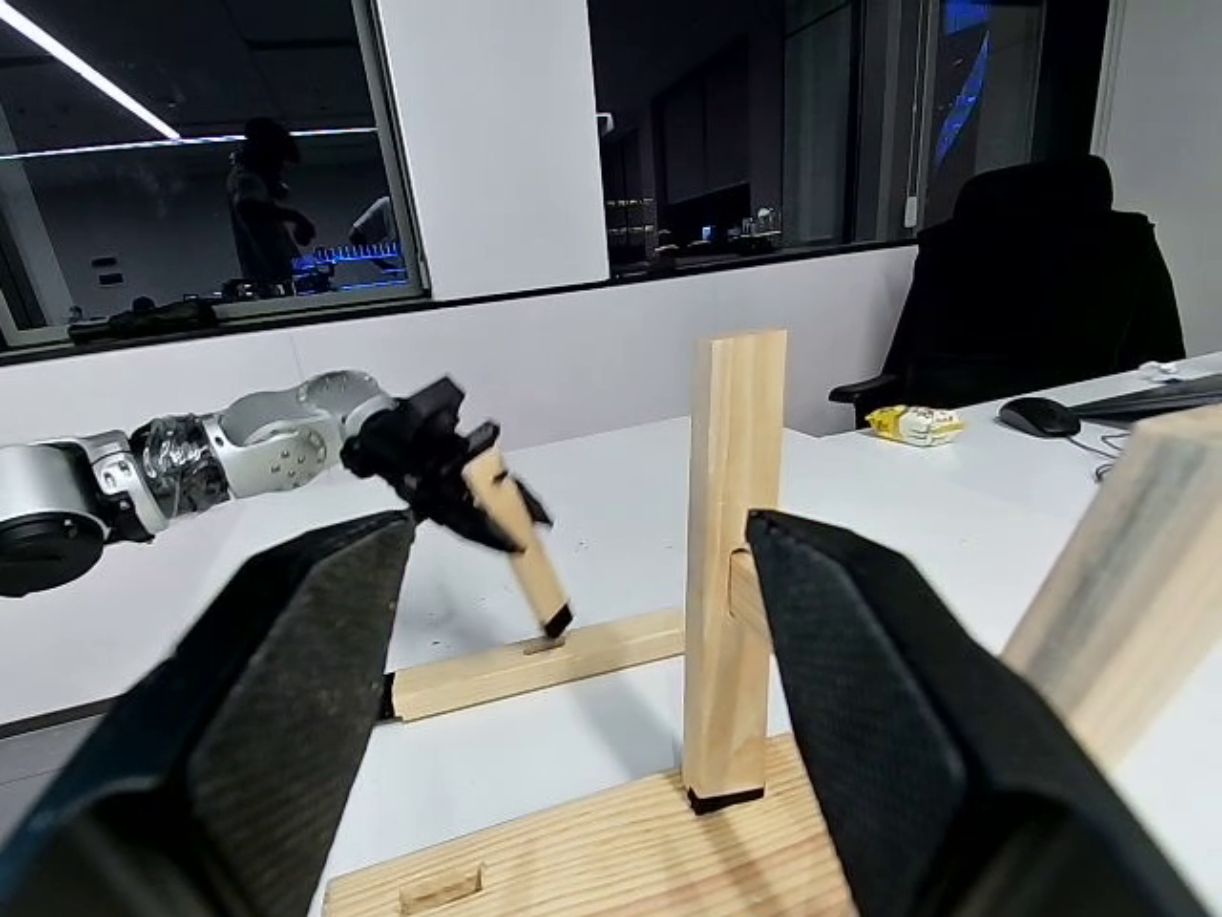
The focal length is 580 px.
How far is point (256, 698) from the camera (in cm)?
6.1
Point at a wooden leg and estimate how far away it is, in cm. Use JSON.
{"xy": [739, 371], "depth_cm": 24.0}
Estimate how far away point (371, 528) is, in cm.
8.9
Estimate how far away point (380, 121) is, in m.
1.280
